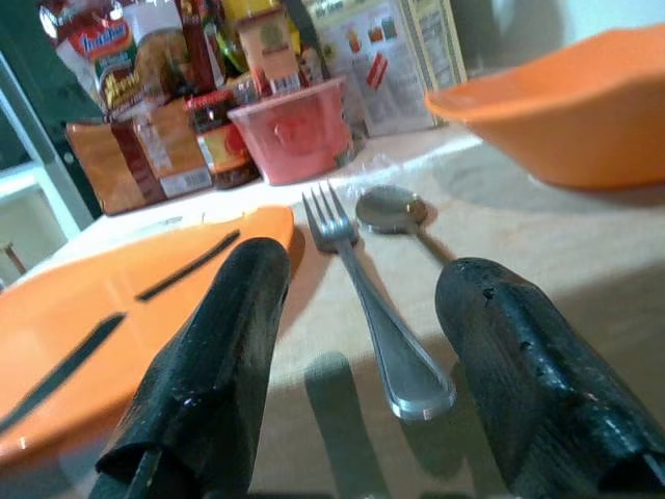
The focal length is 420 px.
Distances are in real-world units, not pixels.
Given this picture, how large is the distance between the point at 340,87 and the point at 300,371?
0.34m

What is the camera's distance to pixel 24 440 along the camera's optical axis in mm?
153

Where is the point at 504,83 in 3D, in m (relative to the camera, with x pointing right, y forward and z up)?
(0.124, 0.300, 0.116)

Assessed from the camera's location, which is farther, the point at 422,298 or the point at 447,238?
the point at 447,238

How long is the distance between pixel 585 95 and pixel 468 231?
83 millimetres

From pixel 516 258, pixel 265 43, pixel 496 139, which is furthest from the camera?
pixel 265 43

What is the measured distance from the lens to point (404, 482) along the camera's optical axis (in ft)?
0.59

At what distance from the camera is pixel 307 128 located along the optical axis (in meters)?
0.41

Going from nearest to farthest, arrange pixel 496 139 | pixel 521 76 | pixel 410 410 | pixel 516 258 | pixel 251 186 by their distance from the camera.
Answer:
pixel 410 410, pixel 516 258, pixel 496 139, pixel 521 76, pixel 251 186

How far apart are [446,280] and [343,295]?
0.322 feet

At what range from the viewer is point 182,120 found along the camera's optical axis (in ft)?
1.72

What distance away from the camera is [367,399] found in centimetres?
15.8

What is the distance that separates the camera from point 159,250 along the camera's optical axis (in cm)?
32.4

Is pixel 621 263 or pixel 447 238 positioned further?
pixel 447 238

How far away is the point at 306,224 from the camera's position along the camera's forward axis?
0.984 ft

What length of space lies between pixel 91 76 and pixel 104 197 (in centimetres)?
15.2

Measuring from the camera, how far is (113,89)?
51.3 centimetres

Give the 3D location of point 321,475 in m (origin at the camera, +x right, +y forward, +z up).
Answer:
(-0.005, 0.171, -0.094)

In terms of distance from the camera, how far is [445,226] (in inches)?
9.08

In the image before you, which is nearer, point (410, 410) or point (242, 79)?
point (410, 410)

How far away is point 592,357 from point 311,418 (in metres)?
0.12

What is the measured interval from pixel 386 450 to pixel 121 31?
540 millimetres

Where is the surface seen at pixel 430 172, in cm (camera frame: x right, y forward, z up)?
(7.6, 32.5, 5.7)
